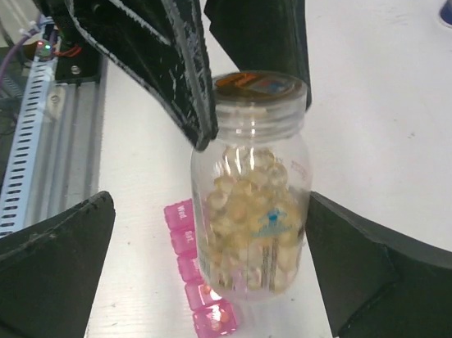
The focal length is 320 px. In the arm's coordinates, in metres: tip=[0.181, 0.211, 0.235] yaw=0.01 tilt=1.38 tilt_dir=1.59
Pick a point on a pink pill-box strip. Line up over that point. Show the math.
Pink pill-box strip: pixel (214, 317)
Where the gripper would land: (208, 198)
Gap right in the image ≈ -0.006 m
Gap up in the image ≈ -0.044 m
Image right, in the arm's axes = (cos(yaw), sin(yaw)) = (cos(0.01), sin(0.01)) = (1.000, 0.010)
Image up, in the arm's axes = (-sin(yaw), cos(yaw)) = (-0.010, 1.000)
Move = gap right · image right + gap up · image up = -0.006 · (1.000, 0.010) + (-0.044) · (-0.010, 1.000) = (-0.006, -0.044) m
Goal = tip + move = (0.181, 0.211) + (-0.006, -0.044) = (0.175, 0.167) m
Distance to move = √((-0.006)² + (-0.044)²) = 0.044 m
Already lined up (within 0.02 m)? 0.044 ≥ 0.02, so no
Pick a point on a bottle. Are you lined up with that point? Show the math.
Bottle: pixel (251, 177)
Where the gripper would land: (208, 198)
Gap right in the image ≈ 0.018 m
Gap up in the image ≈ -0.003 m
Image right, in the arm's axes = (cos(yaw), sin(yaw)) = (cos(0.01), sin(0.01)) = (1.000, 0.010)
Image up, in the arm's axes = (-sin(yaw), cos(yaw)) = (-0.010, 1.000)
Move = gap right · image right + gap up · image up = 0.018 · (1.000, 0.010) + (-0.003) · (-0.010, 1.000) = (0.018, -0.003) m
Goal = tip + move = (0.181, 0.211) + (0.018, -0.003) = (0.199, 0.208) m
Distance to move = √(0.018² + (-0.003)²) = 0.018 m
Lined up (within 0.02 m)? 0.018 < 0.02, so yes
